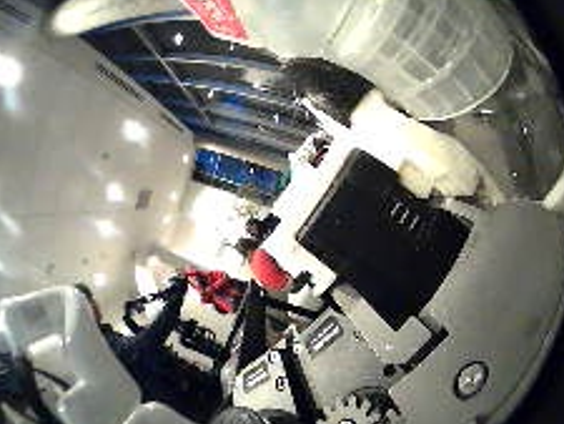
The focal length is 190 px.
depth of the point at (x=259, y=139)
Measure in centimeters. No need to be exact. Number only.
549
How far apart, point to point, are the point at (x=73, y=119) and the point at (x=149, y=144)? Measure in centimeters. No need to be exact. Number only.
228
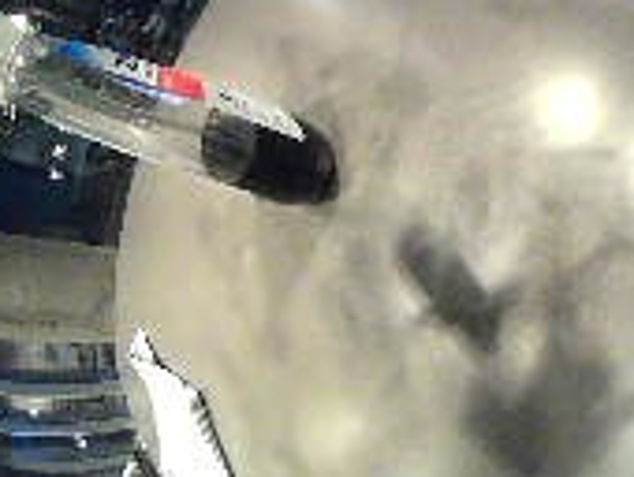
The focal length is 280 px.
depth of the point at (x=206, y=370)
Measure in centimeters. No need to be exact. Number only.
29
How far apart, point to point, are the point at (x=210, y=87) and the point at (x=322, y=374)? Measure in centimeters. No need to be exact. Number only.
17
